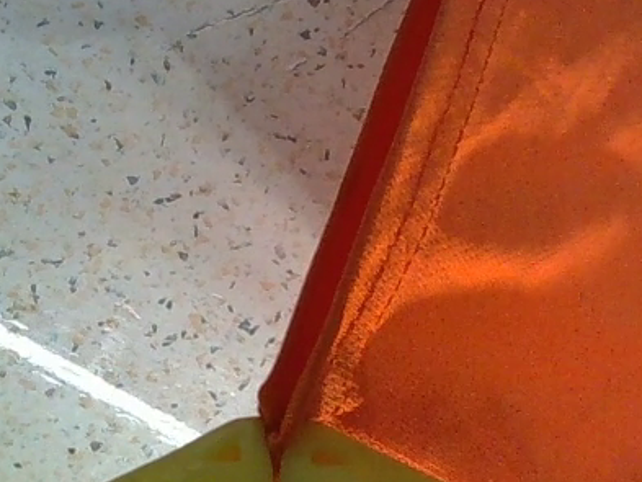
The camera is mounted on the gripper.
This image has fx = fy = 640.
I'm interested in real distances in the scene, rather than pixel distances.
Prompt: how far is it the point at <214, 191> to the point at <605, 242>
Response: approximately 110 mm

Prompt: Give the depth of the point at <490, 307> relative to the camera.
Response: approximately 170 mm

Prompt: Work out how far the point at <182, 335> is from the camera's viewpoint.
Response: approximately 170 mm

Prompt: Camera distance of the point at <605, 242>?
Response: approximately 185 mm

